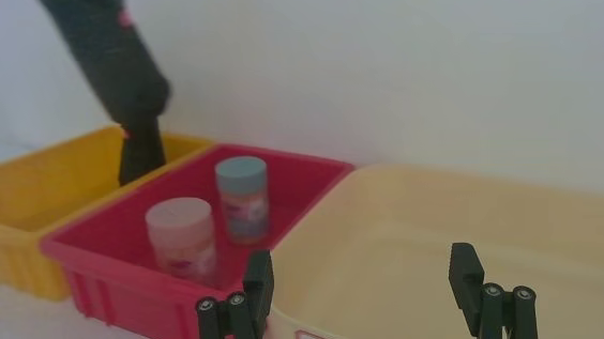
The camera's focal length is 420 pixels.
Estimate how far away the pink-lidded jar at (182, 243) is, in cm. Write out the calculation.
Physical span ≈ 4.4 cm
Edges: (153, 246), (213, 240)
Apparent span = √((213 - 153)² + (246 - 240)²) = 60 px
Distance from the camera = focal length · physical span / apparent span = 420 · 4.4 / 60 = 30.8 cm
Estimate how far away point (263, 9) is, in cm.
42.8
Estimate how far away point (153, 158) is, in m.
0.48
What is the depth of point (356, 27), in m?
0.40
